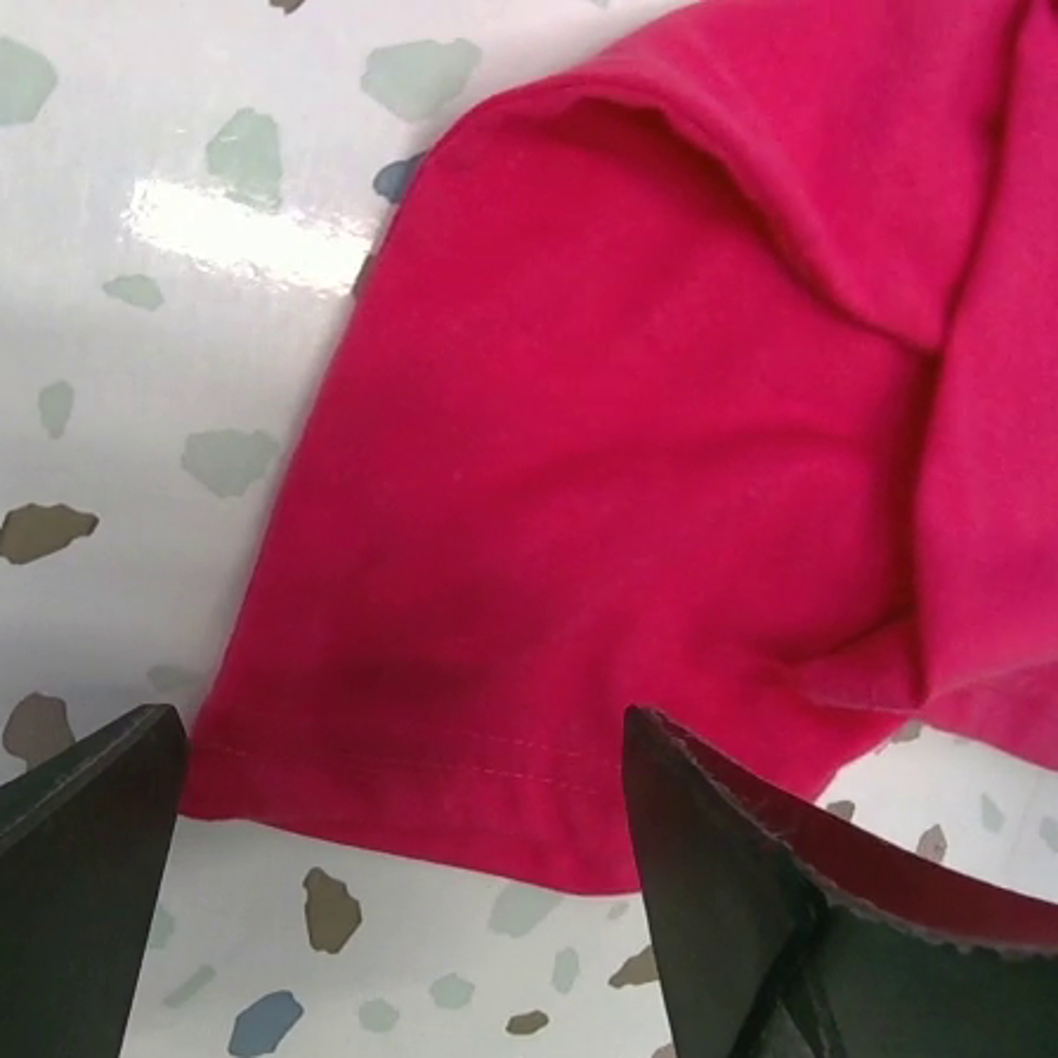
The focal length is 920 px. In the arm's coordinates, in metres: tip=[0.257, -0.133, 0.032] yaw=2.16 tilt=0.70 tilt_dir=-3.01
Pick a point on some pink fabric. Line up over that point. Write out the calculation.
Pink fabric: pixel (752, 407)
Spot straight below the gripper: (362, 685)
Error right in the picture ~ 0.077 m
Error up in the picture ~ 0.050 m
Picture right, in the arm's axes = (cos(yaw), sin(yaw)) = (cos(2.16), sin(2.16)) = (-0.556, 0.831)
Picture up, in the arm's axes = (-sin(yaw), cos(yaw)) = (-0.831, -0.556)
Move = error right * picture right + error up * picture up = 0.077 * (-0.556, 0.831) + 0.050 * (-0.831, -0.556) = (-0.084, 0.036) m
New position = tip + move = (0.257, -0.133) + (-0.084, 0.036) = (0.173, -0.097) m
Distance to move = sqrt((-0.084)**2 + 0.036**2) = 0.091 m
Lined up before the move (within 0.02 m)? 0.091 >= 0.02, so no
